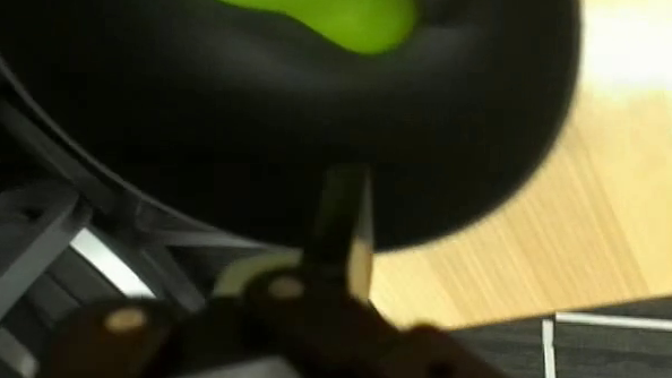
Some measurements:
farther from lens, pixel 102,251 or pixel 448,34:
Pixel 102,251.
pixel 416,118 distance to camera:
27.8 cm.
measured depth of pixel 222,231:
26.9 cm.
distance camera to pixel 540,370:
181.4 cm.
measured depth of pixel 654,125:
27.5 cm.
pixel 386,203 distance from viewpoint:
27.1 cm.
